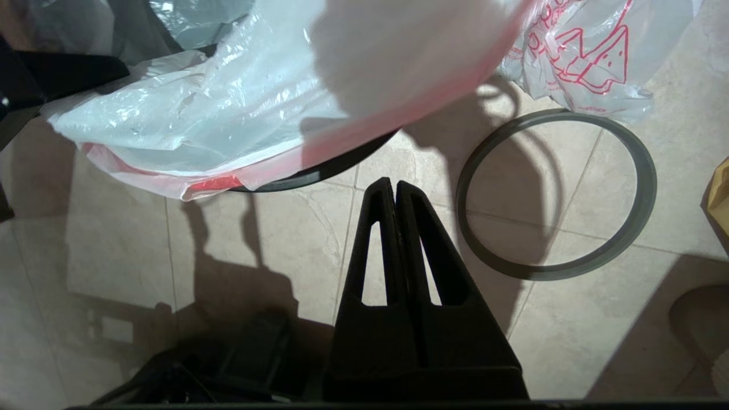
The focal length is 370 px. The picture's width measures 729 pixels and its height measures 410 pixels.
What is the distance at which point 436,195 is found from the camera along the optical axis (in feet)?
1.71

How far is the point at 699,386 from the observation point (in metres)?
0.61

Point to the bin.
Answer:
(342, 165)

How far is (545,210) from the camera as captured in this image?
510mm

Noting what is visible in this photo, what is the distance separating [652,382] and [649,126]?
454 millimetres

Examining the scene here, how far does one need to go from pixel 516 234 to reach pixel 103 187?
0.65 meters

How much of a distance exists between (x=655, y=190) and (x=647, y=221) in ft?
0.16

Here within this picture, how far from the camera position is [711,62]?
1.345 ft

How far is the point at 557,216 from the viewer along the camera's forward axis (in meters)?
0.51

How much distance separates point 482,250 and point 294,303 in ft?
1.09

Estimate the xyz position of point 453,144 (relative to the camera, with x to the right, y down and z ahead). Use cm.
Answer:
(11.4, -8.1, 48.5)

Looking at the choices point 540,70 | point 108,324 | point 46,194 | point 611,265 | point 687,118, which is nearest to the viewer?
point 540,70

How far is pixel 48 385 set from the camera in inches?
33.70

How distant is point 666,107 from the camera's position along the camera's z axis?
17.12 inches

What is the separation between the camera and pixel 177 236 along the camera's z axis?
24.22 inches

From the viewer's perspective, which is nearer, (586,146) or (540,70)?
(540,70)

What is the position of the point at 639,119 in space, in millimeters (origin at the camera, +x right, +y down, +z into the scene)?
(308, -98, 411)

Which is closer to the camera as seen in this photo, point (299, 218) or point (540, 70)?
point (540, 70)

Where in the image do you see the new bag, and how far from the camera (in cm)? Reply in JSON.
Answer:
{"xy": [581, 63], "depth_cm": 35.4}
